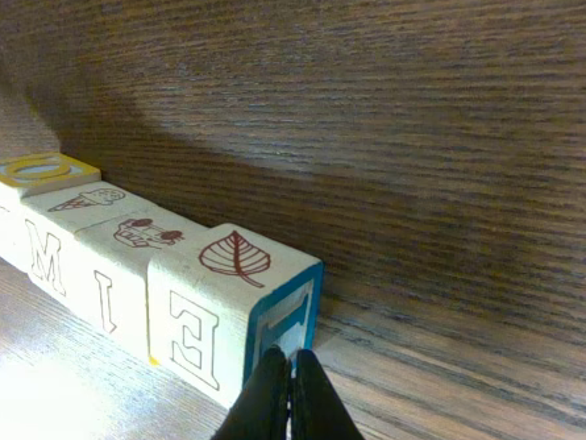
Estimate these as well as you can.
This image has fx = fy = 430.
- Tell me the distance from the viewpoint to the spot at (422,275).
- 0.094 meters
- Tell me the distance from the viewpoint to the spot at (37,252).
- 0.128 meters
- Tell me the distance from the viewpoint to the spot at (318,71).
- 0.096 meters
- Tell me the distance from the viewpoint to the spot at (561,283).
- 0.079 meters
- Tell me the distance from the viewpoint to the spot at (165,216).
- 0.129 meters
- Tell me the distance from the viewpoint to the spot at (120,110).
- 0.138 meters
